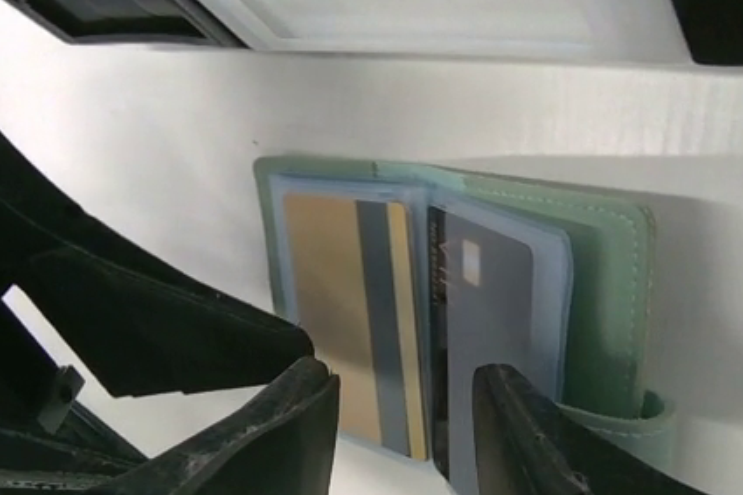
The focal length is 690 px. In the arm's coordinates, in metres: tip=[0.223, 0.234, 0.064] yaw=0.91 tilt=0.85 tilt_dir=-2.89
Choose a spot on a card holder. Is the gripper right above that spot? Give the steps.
Card holder: pixel (612, 230)
Where the gripper would land: (508, 315)
Error right in the image ≈ 0.023 m
Error up in the image ≈ 0.026 m
Image right, in the arm's axes = (cos(yaw), sin(yaw)) = (cos(0.91), sin(0.91)) = (0.614, 0.790)
Image up, in the arm's axes = (-sin(yaw), cos(yaw)) = (-0.790, 0.614)
Move = error right × image right + error up × image up = 0.023 × (0.614, 0.790) + 0.026 × (-0.790, 0.614) = (-0.006, 0.034) m
New position = tip + move = (0.223, 0.234) + (-0.006, 0.034) = (0.217, 0.268) m
Length of the move = √((-0.006)² + 0.034²) = 0.035 m
Lined up (within 0.02 m)? 0.035 ≥ 0.02, so no
